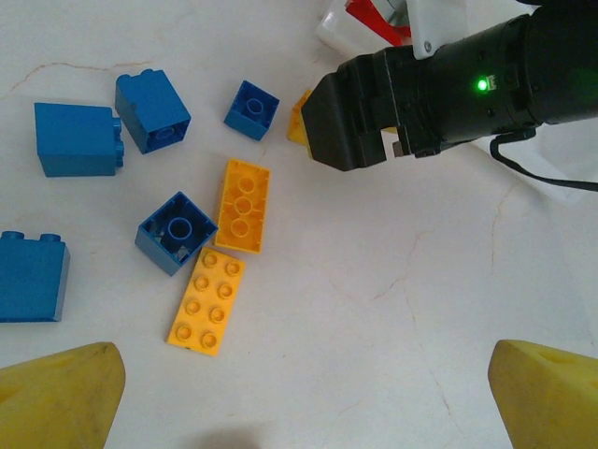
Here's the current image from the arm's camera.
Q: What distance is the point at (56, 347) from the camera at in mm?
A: 199 millimetres
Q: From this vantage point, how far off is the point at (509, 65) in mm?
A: 172 millimetres
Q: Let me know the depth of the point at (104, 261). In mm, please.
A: 221 millimetres
